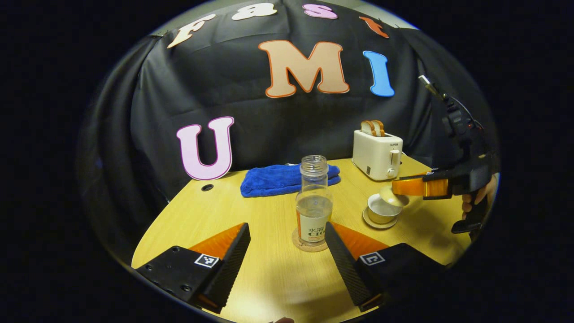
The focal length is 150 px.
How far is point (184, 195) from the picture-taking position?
430mm

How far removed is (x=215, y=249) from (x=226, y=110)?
552mm

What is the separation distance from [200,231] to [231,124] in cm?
44.7

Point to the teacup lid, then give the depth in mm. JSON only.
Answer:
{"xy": [389, 196], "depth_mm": 229}

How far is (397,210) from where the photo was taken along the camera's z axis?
8.69 inches

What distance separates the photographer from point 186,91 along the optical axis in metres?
0.430

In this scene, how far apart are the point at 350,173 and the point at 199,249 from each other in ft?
1.691

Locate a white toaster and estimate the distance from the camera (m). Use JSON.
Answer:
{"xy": [377, 154], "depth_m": 0.381}

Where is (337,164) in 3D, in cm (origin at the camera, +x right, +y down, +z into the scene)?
(21.3, 0.3, 58.1)

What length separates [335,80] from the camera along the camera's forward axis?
0.471m

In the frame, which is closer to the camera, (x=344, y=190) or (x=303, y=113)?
(x=344, y=190)

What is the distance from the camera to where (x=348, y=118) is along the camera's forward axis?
566 millimetres

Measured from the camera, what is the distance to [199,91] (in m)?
0.439

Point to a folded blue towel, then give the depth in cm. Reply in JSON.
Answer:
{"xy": [282, 178], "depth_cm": 45.7}

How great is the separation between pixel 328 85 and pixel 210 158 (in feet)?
2.010

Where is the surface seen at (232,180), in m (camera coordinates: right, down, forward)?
(-0.216, 0.073, 0.533)

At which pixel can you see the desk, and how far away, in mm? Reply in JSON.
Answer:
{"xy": [264, 215], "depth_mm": 332}

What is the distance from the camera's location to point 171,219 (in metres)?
0.296

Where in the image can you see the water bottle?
(314, 202)

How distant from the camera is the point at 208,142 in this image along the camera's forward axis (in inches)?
21.40

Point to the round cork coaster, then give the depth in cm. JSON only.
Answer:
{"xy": [309, 242], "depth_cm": 22.2}

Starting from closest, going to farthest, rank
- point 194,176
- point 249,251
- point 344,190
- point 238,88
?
point 249,251 < point 344,190 < point 238,88 < point 194,176

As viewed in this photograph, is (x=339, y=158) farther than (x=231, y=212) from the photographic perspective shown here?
Yes
